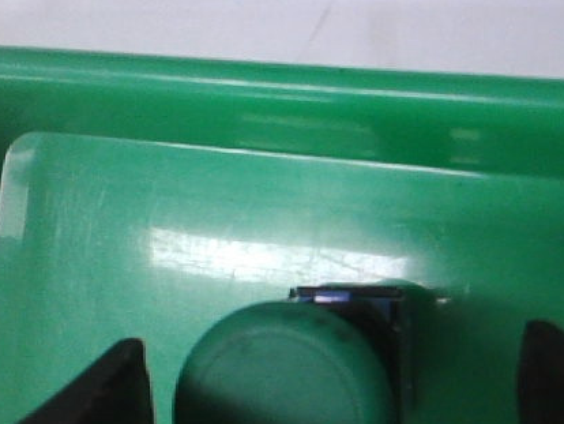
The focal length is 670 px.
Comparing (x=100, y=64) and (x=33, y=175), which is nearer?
(x=100, y=64)

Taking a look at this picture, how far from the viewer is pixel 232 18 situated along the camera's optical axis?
0.206 m

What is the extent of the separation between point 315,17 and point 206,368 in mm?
120

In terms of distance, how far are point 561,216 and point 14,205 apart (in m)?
0.166

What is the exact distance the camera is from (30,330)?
21.7cm

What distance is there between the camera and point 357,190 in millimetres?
191

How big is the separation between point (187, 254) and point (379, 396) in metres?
0.106

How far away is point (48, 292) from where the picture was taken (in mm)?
216

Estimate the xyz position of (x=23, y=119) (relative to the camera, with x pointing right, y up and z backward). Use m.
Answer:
(-0.079, 0.028, -0.212)

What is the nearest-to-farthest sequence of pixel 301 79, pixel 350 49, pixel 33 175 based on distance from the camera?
pixel 301 79 → pixel 350 49 → pixel 33 175

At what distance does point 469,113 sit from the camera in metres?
0.160

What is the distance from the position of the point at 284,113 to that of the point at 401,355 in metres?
0.069

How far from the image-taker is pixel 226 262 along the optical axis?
0.201 m

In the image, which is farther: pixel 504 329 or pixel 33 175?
pixel 33 175

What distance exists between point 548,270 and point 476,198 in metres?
0.027

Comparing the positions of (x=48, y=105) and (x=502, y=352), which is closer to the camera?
(x=502, y=352)

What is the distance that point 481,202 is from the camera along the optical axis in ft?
0.595

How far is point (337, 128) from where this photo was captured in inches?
7.02

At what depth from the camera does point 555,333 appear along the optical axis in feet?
0.350

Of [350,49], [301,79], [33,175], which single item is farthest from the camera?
[33,175]

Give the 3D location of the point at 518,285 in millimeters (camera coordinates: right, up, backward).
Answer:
(64, -20, -178)

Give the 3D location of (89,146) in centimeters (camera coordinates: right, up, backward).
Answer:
(-6.0, 2.1, -21.6)

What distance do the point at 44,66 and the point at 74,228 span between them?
0.051 metres
